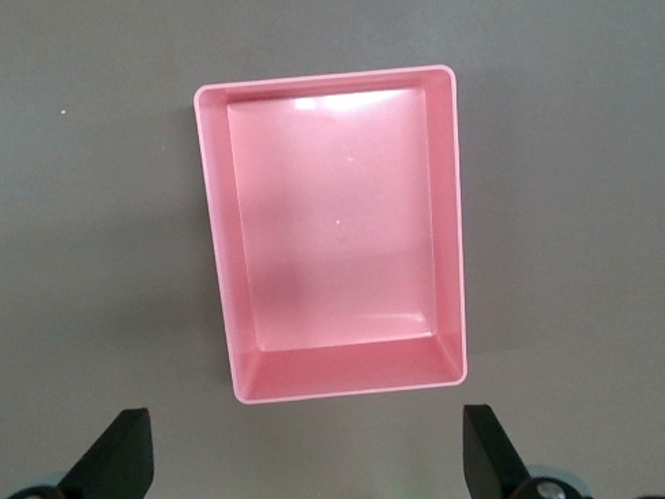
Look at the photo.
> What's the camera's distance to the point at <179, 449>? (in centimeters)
Its depth is about 68 cm.
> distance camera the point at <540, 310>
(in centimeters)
Around 63 cm.
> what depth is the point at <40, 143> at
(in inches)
Somewhere near 23 in.
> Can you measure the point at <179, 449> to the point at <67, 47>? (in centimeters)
My estimate is 49 cm.
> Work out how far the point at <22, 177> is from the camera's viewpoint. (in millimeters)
The depth is 589 mm.
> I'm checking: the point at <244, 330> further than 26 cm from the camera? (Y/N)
Y.
